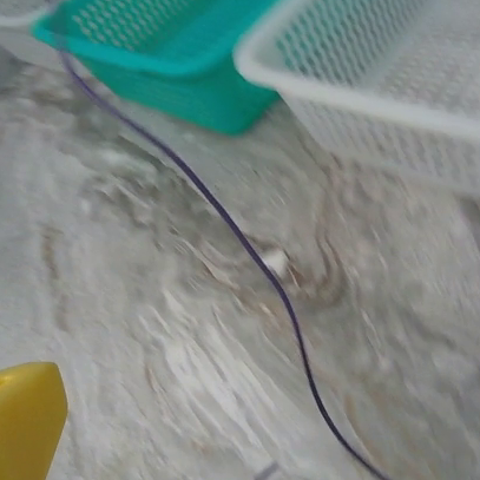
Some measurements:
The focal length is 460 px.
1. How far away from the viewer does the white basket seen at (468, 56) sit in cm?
The white basket seen at (468, 56) sits about 40.1 centimetres away.
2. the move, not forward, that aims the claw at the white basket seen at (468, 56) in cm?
Move 17.2 centimetres to the right and 1.9 centimetres up.
